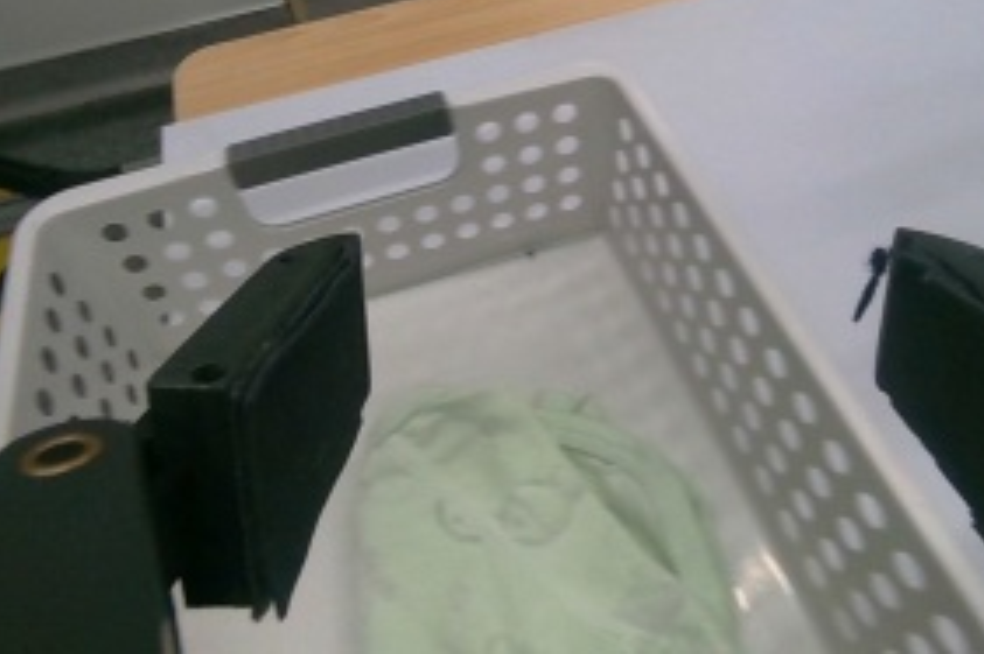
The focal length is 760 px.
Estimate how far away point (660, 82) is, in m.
0.40
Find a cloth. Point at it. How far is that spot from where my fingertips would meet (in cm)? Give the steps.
Where the fingertips would meet: at (611, 285), depth ≈ 11.4 cm
Cloth: at (541, 533), depth ≈ 23.7 cm
Ahead = object depth - fingertip depth = 23.7 - 11.4 = 12.3 cm
Right of the fingertips ≈ -1.2 cm
Down from the fingertips ≈ 8.6 cm
Straight-line distance = √(ahead² + right² + down²) = √(12.3² + (-1.2)² + 8.6²) = 15.1 cm
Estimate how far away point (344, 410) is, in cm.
9.1
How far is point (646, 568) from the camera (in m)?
0.23
